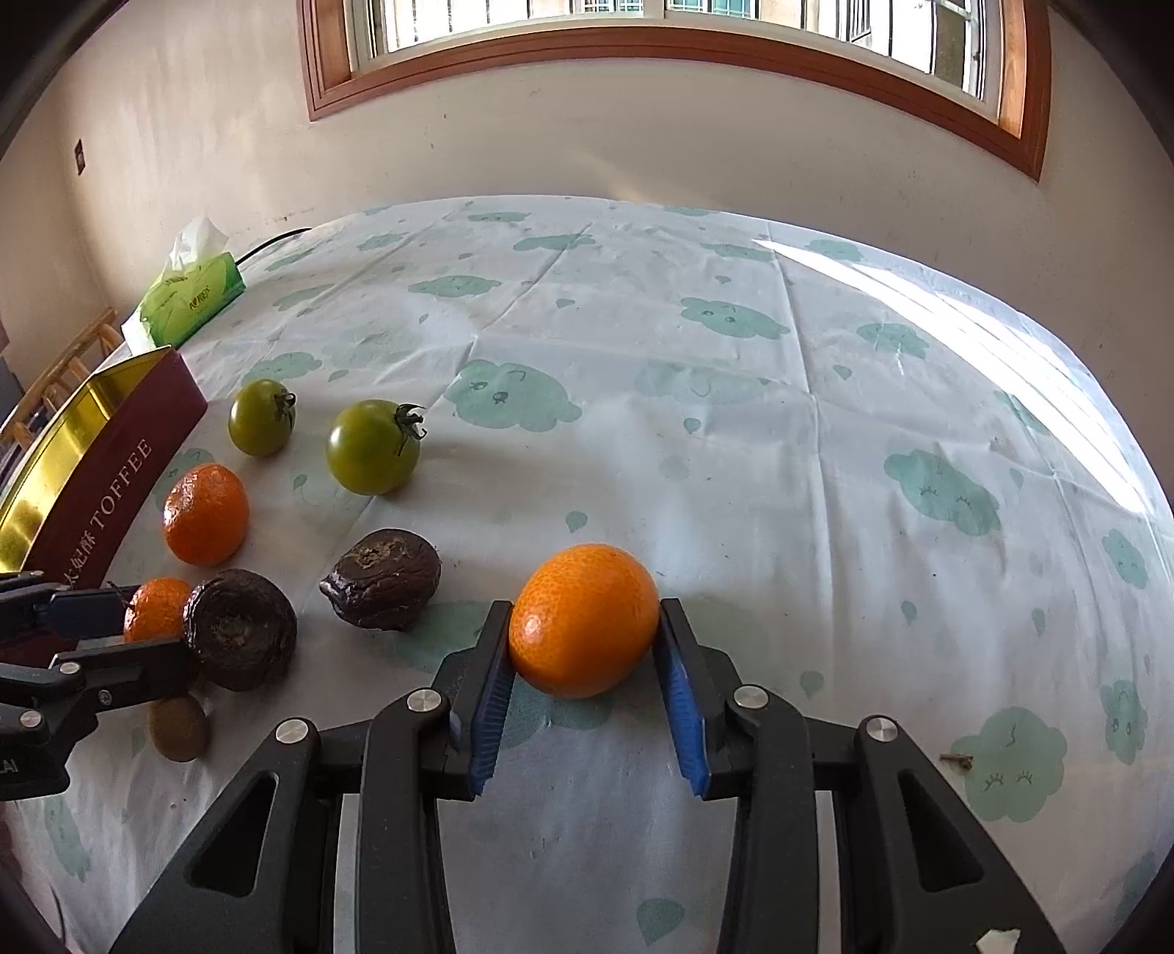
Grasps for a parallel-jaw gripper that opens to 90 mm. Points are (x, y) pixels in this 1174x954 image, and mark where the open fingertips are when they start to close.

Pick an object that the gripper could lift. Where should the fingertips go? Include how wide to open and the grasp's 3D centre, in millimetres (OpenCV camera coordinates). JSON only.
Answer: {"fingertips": [[316, 554], [500, 642]], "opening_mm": 76, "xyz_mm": [-59, 30, 129]}

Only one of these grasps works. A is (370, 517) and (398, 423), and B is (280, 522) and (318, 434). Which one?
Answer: A

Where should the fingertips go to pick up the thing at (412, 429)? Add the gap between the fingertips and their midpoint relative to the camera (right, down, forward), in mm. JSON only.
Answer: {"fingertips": [[324, 528], [451, 413]], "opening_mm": 69, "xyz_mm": [-74, -13, 161]}

